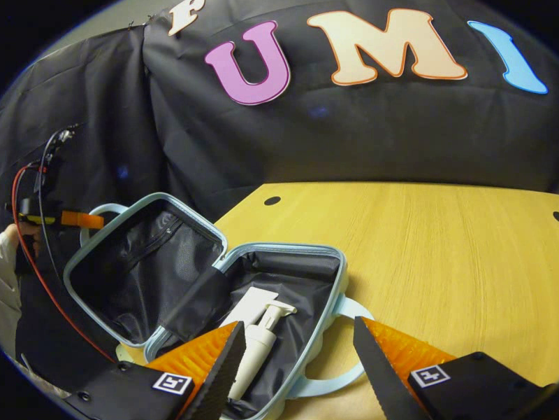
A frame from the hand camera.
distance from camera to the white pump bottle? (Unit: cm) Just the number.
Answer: 25.0
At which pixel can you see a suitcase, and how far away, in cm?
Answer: (x=295, y=300), 33.0 centimeters
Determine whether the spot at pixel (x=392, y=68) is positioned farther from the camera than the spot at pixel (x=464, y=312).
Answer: yes
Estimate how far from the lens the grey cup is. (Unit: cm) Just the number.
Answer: no grey cup in this image
